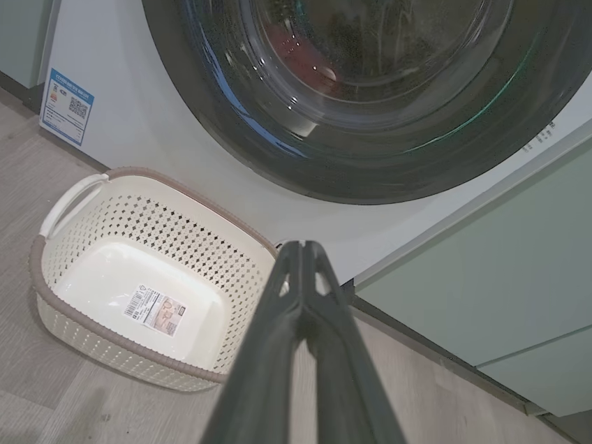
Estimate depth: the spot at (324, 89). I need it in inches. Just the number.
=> 17.9
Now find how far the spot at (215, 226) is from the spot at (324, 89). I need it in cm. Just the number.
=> 26.7
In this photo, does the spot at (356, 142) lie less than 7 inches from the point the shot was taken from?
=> no
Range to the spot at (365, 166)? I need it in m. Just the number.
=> 0.462
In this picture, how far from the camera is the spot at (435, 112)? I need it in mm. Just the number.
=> 417
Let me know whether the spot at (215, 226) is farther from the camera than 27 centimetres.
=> yes
